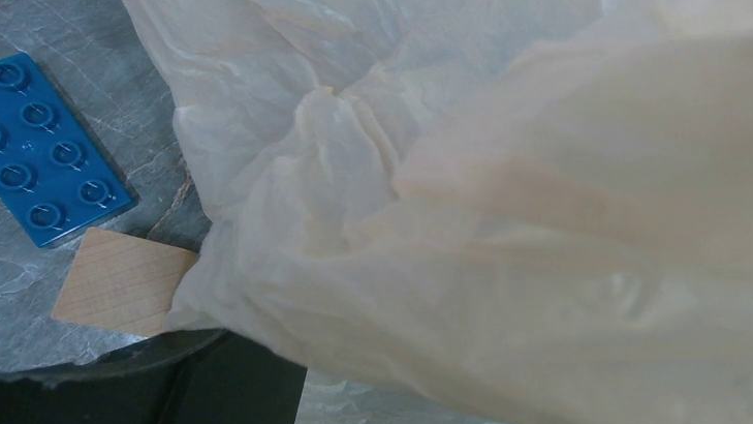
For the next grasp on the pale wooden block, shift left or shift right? Left
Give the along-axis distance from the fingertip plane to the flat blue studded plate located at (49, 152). 3.6 centimeters
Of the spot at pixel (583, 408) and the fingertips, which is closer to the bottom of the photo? The spot at pixel (583, 408)
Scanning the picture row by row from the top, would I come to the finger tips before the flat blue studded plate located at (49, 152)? No
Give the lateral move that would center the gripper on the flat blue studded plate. 13.6 centimeters left
